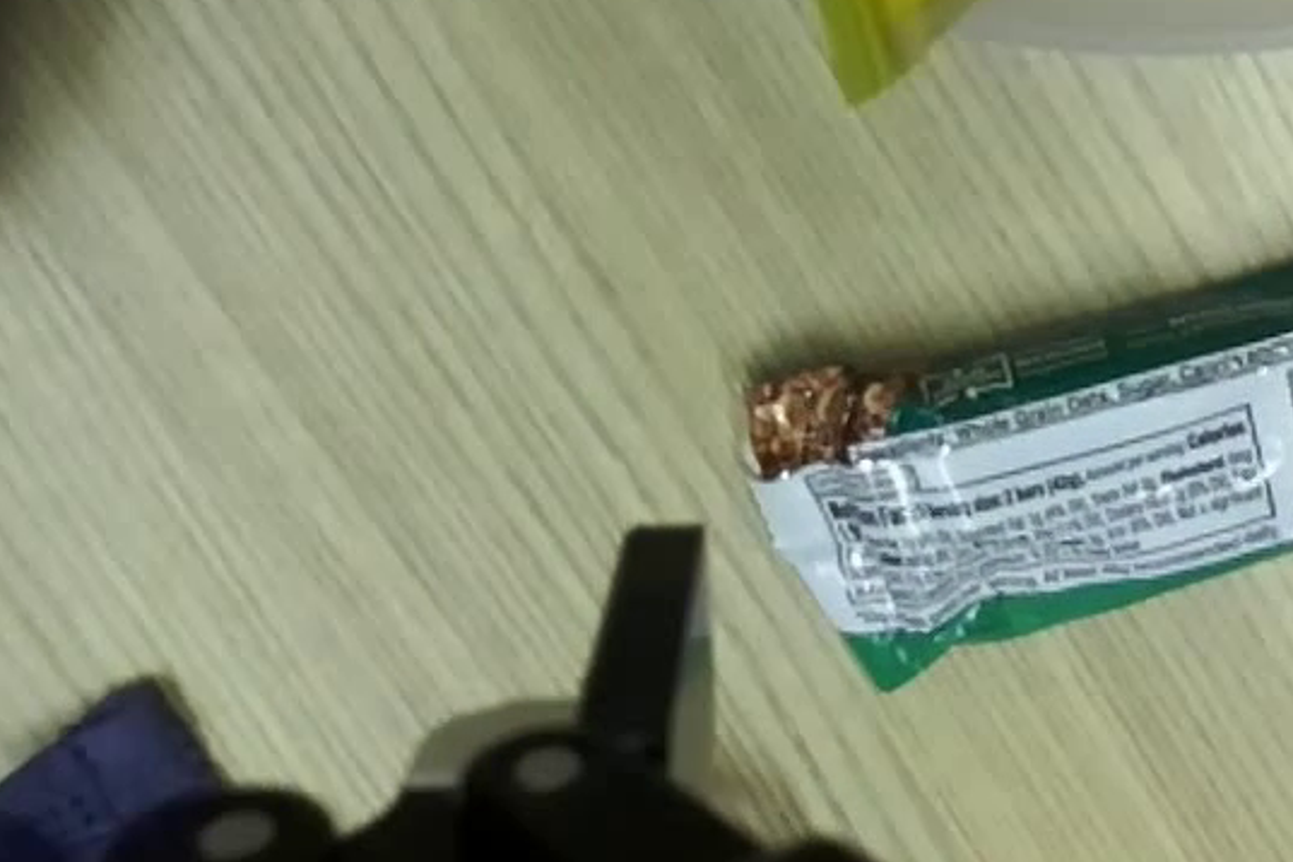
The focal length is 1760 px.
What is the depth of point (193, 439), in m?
0.284
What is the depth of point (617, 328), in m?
0.279
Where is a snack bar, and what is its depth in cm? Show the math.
Location: (1188, 446)
Endpoints: (1149, 297), (1229, 572)
Size in pixels = sqrt((1229 - 1149)^2 + (572 - 297)^2) = 286 px
Physical size: about 4.3 cm
Distance from the camera = focal length * physical size / size in pixels = 1760 * 4.3 / 286 = 26.5 cm
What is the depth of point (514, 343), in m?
0.279
